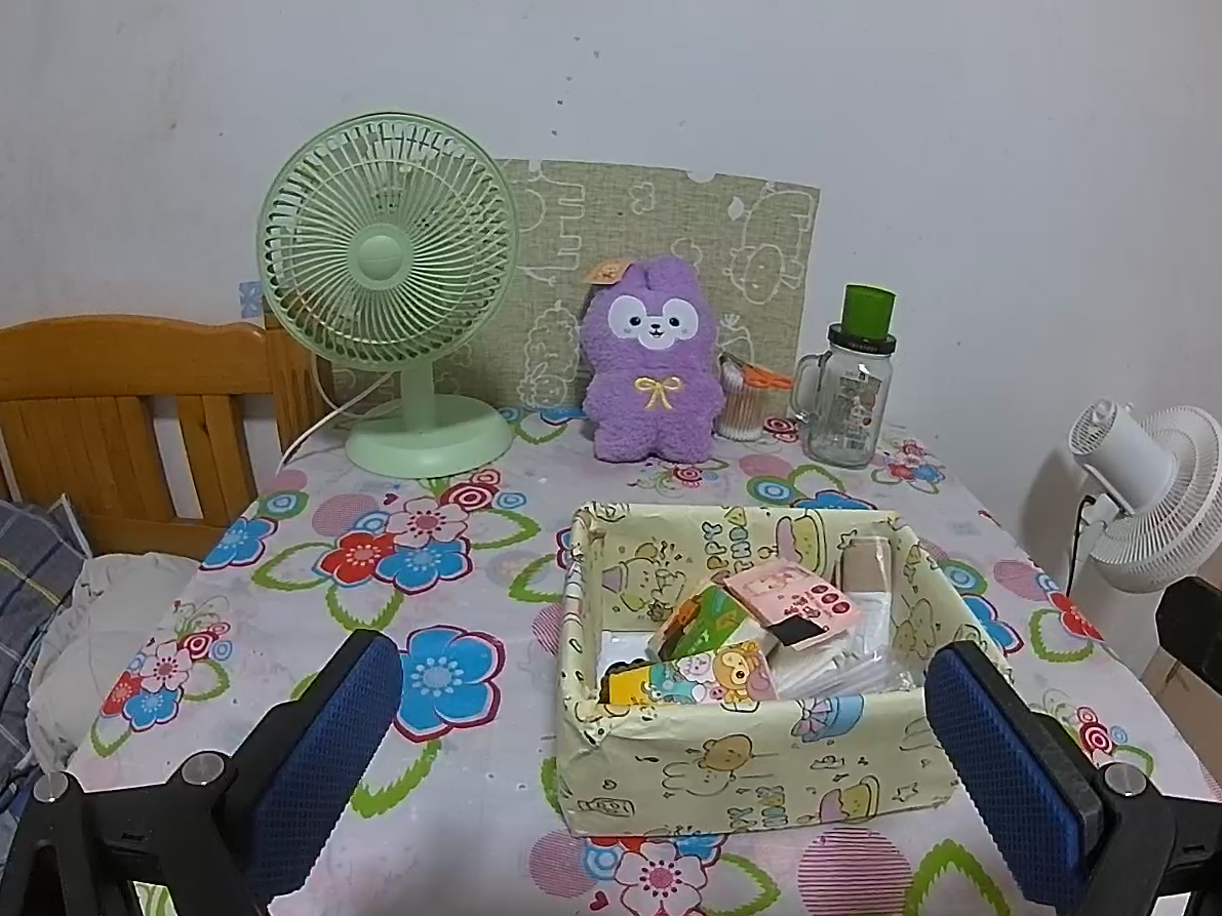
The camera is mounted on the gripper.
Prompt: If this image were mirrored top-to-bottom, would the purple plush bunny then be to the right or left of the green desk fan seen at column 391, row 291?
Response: right

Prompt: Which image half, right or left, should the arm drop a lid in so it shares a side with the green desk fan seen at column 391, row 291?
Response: left

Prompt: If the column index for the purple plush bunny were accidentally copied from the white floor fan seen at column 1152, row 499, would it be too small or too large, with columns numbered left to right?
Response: too large

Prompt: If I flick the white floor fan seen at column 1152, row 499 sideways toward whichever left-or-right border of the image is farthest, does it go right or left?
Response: left

